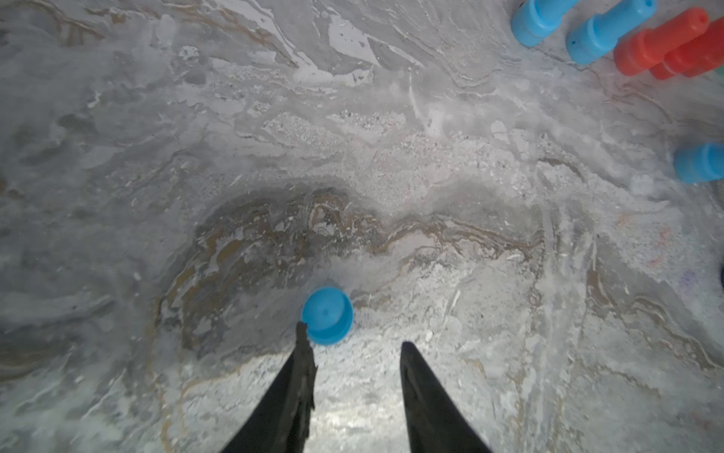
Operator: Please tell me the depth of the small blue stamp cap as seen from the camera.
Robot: approx. 5.1 inches
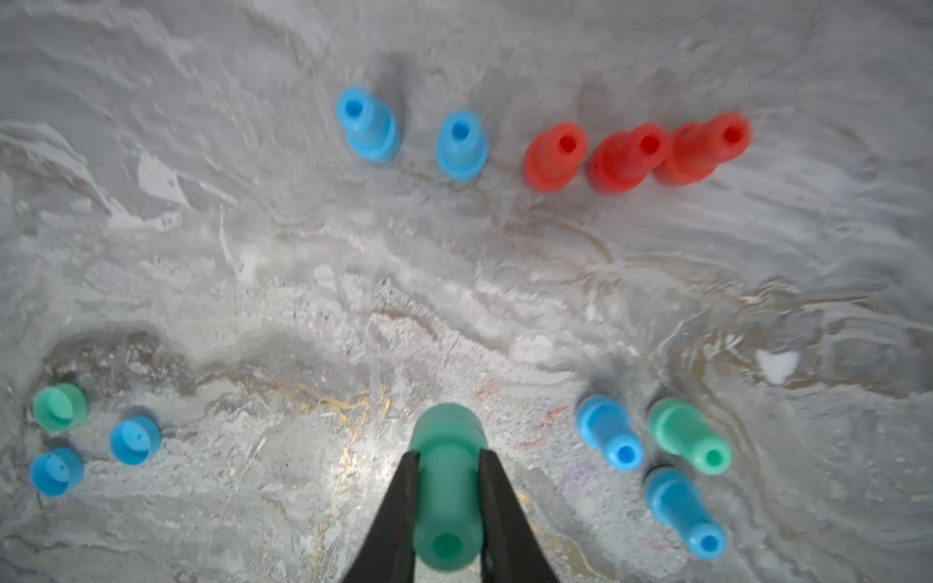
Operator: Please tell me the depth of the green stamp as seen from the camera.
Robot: approx. 6.1 inches
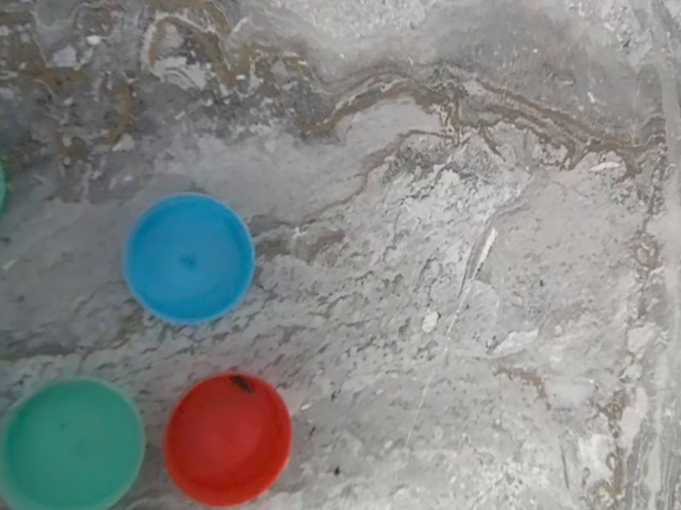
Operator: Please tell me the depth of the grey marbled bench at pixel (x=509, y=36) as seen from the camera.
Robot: approx. 6.8 inches
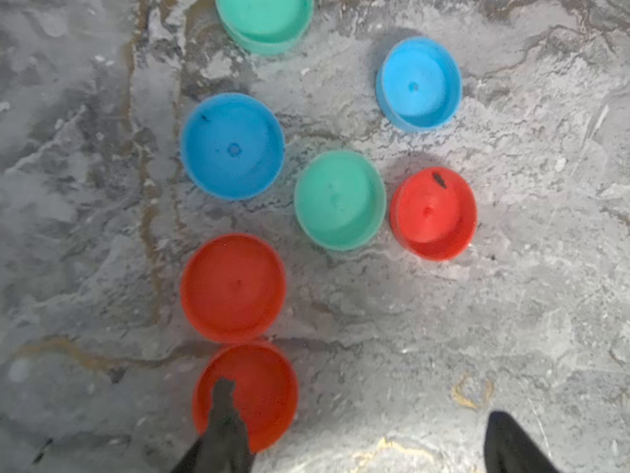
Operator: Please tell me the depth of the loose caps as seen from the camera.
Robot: approx. 4.9 inches
